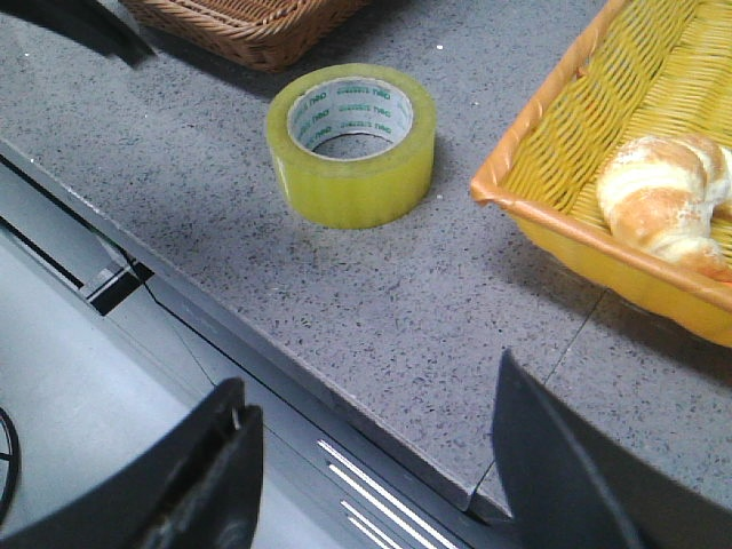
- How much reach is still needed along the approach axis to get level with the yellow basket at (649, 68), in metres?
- Approximately 0.348 m.
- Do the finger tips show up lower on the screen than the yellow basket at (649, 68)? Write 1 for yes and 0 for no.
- 1.
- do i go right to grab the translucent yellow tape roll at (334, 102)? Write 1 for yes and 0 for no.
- 0
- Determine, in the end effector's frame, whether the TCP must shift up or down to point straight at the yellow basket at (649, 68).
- Up.
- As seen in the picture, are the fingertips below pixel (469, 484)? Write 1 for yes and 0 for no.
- 0.
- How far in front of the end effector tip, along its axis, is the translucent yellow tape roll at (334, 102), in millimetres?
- Approximately 314 mm.
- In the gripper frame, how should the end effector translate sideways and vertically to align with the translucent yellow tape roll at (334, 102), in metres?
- Left 0.025 m / up 0.036 m.
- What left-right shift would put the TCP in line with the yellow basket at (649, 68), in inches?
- Right 8.1 in.
